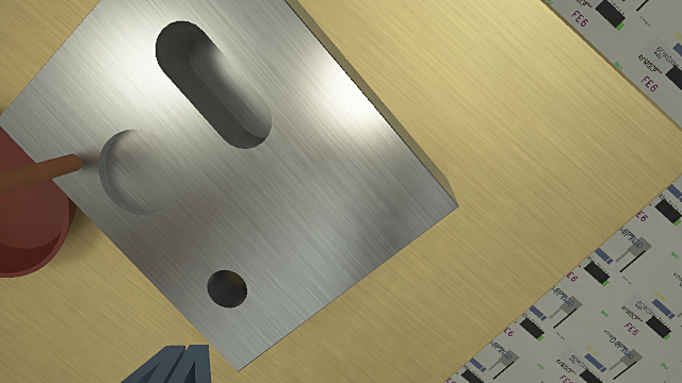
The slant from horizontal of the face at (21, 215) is 0 degrees.
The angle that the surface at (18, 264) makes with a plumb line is 24 degrees.
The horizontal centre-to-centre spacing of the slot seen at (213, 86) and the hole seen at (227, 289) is 3.8 inches.
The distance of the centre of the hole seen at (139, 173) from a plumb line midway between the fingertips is 2.9 inches.
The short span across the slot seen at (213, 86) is 1.0 inches.
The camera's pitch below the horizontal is 74 degrees.
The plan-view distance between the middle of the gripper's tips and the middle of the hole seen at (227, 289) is 2.0 inches.
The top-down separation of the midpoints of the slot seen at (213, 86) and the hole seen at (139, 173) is 2.2 inches.
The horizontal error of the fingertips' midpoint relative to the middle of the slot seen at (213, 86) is 2.6 inches.
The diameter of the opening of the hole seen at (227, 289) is 0.8 inches.
